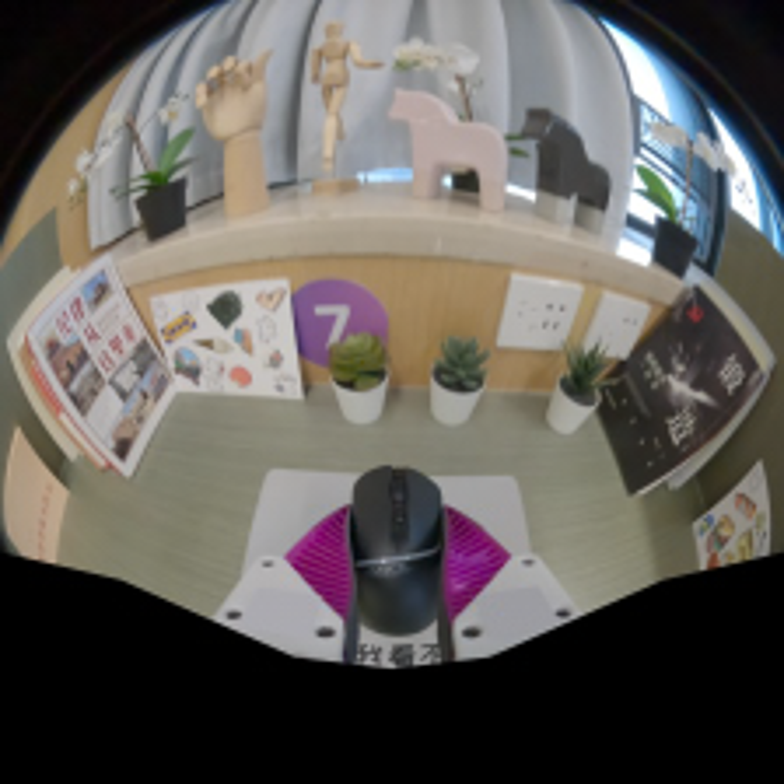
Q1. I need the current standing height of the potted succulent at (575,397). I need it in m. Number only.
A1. 0.099

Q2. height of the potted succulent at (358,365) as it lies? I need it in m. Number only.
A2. 0.091

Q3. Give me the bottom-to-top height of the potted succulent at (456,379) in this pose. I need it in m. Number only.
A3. 0.094

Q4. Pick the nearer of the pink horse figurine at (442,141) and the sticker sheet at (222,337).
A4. pink horse figurine

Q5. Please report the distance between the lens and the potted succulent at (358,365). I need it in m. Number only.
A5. 0.292

